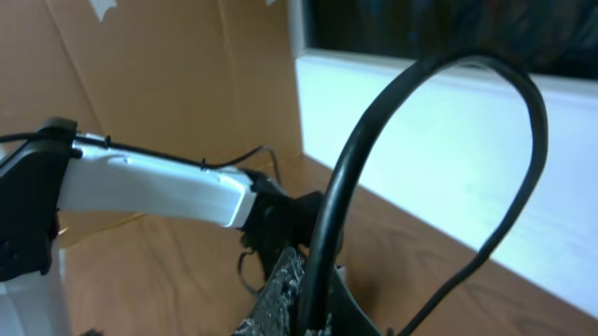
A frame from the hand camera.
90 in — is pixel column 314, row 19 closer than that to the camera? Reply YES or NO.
YES.
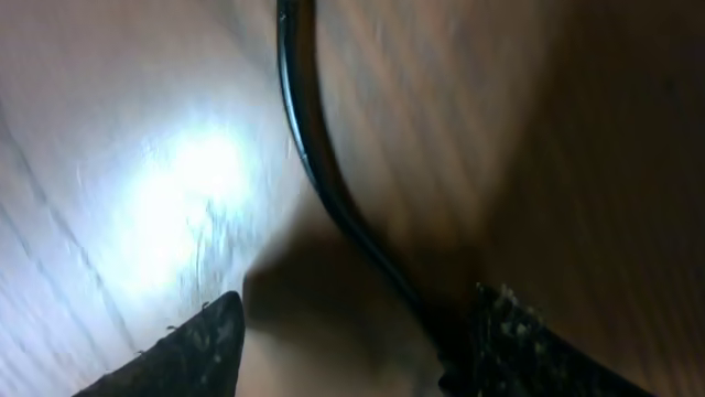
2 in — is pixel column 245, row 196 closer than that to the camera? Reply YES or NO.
NO.
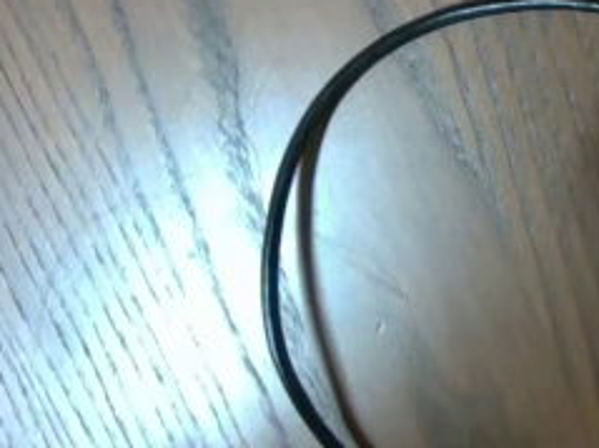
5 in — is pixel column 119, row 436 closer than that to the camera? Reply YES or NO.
NO.
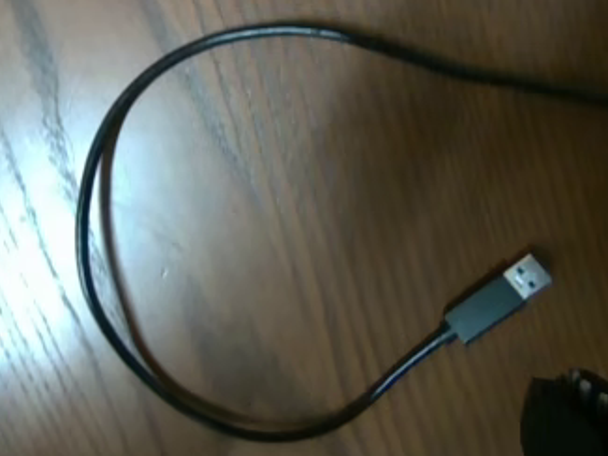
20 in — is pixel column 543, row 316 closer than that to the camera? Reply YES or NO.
YES.
